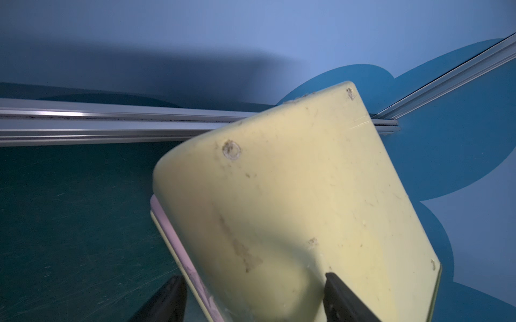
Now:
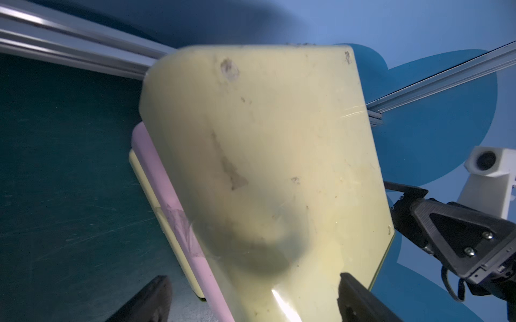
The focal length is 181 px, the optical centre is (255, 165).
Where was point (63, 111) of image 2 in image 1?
[91, 179]
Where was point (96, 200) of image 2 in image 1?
[123, 258]
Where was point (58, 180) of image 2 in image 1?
[89, 244]
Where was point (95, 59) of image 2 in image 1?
[115, 134]
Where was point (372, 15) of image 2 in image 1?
[365, 37]
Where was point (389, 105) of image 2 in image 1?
[403, 110]
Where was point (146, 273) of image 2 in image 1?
out of view
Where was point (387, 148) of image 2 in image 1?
[411, 153]
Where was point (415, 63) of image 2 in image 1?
[421, 67]
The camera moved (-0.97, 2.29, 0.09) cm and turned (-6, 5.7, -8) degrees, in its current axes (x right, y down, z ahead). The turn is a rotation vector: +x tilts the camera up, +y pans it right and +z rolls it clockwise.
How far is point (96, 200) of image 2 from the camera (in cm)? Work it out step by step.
Match in image 1: (123, 258)
Lens distortion: small, but non-square pixels can throw off triangulation
Depth ≈ 22.7 cm
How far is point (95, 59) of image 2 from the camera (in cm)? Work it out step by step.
Match in image 1: (115, 134)
Lens distortion: small, but non-square pixels can throw off triangulation
Depth ≈ 17.9 cm
